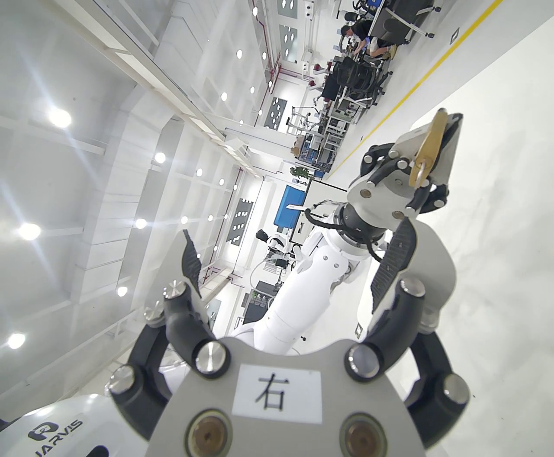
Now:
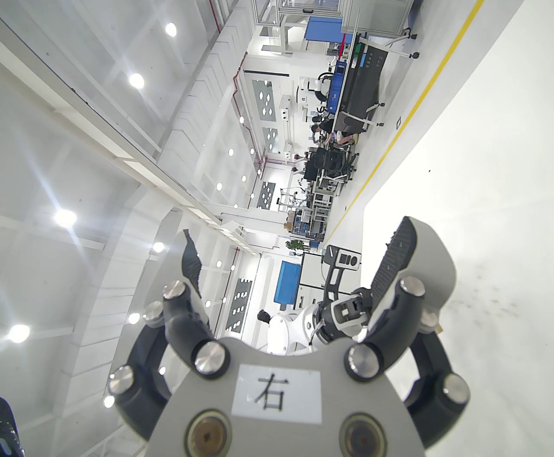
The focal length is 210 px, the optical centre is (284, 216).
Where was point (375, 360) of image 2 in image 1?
on the gripper
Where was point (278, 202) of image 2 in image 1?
[288, 123]
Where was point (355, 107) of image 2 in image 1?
[403, 7]
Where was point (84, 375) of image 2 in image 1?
[95, 273]
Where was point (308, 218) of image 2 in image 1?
[318, 145]
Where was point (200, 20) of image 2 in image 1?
out of view
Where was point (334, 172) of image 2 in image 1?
[358, 92]
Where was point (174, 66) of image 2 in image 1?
out of view
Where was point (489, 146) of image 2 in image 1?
out of view
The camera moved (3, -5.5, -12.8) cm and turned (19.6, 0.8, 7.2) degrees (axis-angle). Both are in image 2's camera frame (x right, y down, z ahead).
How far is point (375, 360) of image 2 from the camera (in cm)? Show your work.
In image 1: it moves with the camera, so can't triangulate
Estimated depth ≈ 6.7 cm
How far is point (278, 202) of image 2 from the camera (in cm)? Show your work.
In image 1: (288, 123)
Lens distortion: small
Corrected for the turn = (288, 123) rotated by (-19.6, -0.8, -7.2) degrees = (278, 200)
Shift in y = 200 - 202 = -2 px, too small to triangulate
Estimated depth ≈ 744.0 cm
